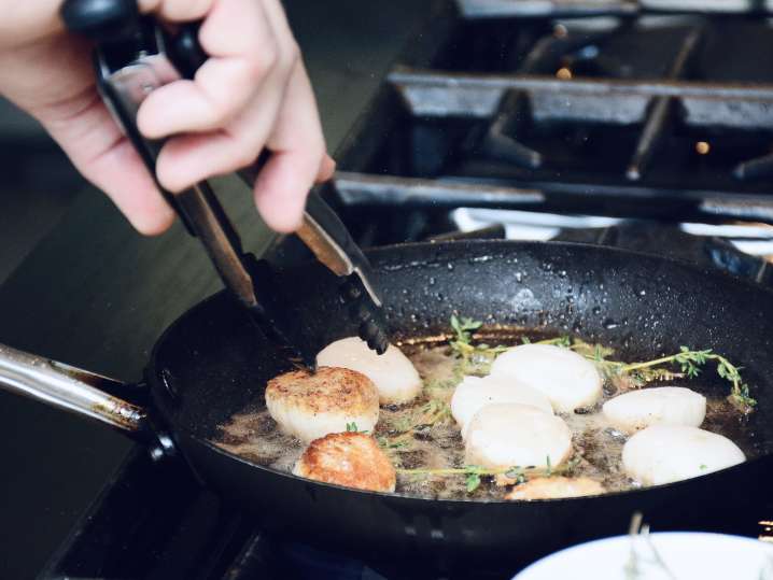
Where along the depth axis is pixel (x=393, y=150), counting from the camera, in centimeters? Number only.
88.1
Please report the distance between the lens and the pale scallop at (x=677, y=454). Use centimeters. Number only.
58.0
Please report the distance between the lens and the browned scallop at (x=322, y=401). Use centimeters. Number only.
61.5
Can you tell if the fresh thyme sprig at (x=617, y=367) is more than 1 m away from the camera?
nope
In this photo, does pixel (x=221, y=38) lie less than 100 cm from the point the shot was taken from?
yep
